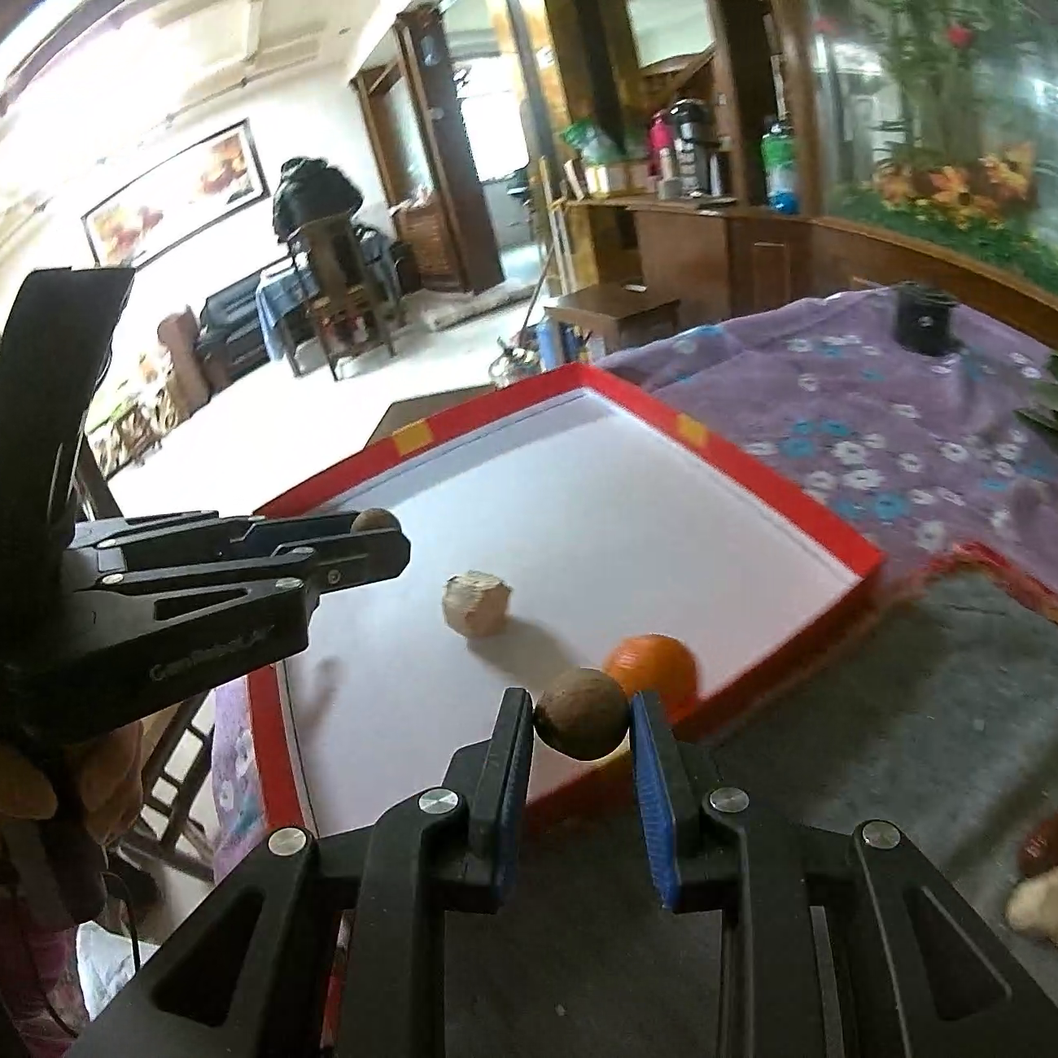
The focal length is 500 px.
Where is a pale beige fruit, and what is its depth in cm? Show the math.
Position in the image: (474, 605)
Opposite edges: (468, 640), (480, 572)
Apparent size = √((480 - 468)² + (640 - 572)²) = 69 px
True size ≈ 2.9 cm
Depth = focal length × true size / apparent size = 500 × 2.9 / 69 = 21.0 cm
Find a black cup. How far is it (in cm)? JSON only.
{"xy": [926, 322], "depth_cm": 34.0}
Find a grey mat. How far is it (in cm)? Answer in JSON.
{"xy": [934, 692], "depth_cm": 16.3}
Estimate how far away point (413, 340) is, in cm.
278.3
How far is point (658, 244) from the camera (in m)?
1.379
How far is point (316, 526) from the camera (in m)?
0.173
